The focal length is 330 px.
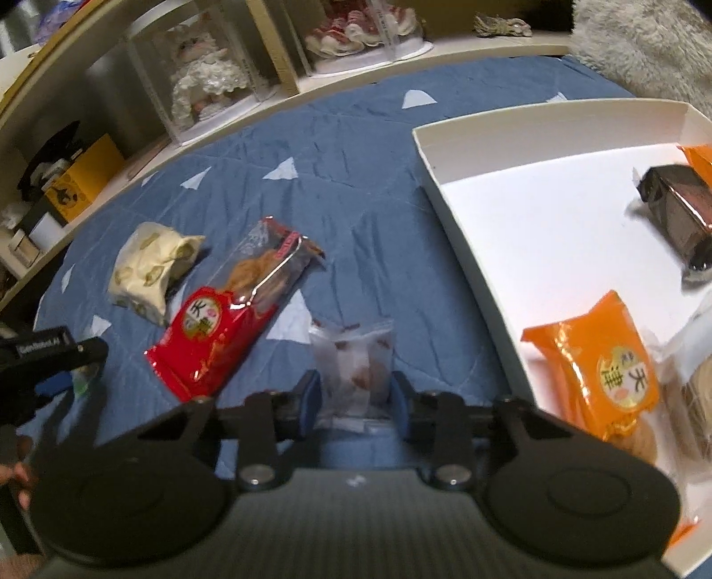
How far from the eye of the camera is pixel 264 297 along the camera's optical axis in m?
0.186

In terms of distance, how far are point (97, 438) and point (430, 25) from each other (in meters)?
0.783

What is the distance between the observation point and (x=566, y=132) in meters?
0.192

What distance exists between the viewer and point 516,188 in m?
0.202

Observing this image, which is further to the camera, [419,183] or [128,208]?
[128,208]

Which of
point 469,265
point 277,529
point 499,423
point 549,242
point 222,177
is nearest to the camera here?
point 277,529

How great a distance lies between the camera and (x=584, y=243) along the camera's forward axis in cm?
16.4

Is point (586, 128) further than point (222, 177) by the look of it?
No

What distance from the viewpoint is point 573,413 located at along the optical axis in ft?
0.345

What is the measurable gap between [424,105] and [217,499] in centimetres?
34.4

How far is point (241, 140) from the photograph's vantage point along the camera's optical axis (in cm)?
33.0

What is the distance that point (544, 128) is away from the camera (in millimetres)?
191

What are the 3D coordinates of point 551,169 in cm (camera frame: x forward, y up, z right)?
(20.4, 9.9, 14.6)

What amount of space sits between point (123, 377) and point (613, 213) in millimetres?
362

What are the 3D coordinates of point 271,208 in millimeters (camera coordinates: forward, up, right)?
(248, 73, -68)

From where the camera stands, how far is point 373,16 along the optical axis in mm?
314

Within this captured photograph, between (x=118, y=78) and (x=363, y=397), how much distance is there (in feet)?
2.645
